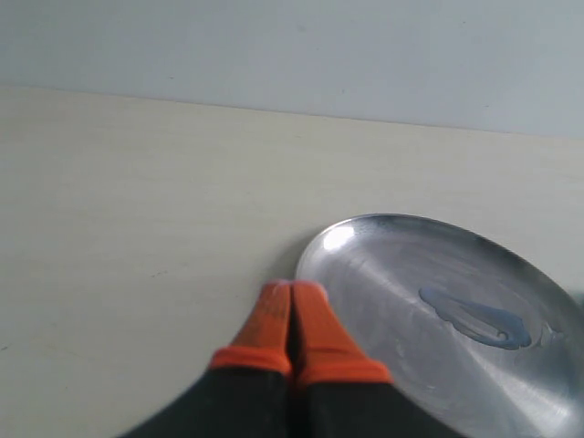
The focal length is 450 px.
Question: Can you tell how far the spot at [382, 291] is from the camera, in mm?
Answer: 391 millimetres

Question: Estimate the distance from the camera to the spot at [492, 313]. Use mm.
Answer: 387 millimetres

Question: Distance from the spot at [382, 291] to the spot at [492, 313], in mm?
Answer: 94 millimetres

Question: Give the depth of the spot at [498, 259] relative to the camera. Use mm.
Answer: 447 millimetres

